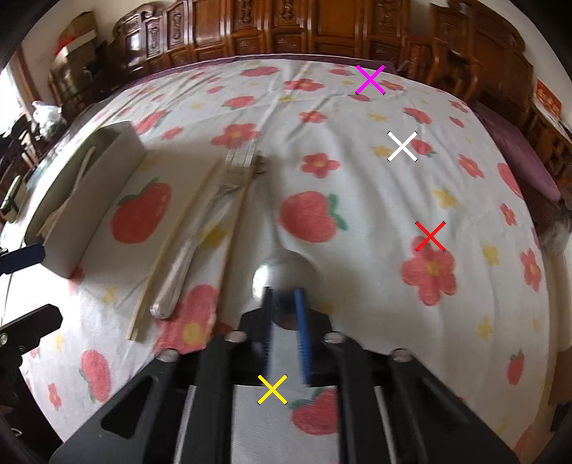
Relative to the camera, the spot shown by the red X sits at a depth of 6.1 inches.
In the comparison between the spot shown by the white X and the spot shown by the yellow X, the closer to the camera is the spot shown by the yellow X.
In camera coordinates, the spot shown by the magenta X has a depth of 12.9 inches.
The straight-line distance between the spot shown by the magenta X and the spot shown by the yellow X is 19.7 inches.
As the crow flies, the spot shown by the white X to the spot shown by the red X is 4.8 inches.
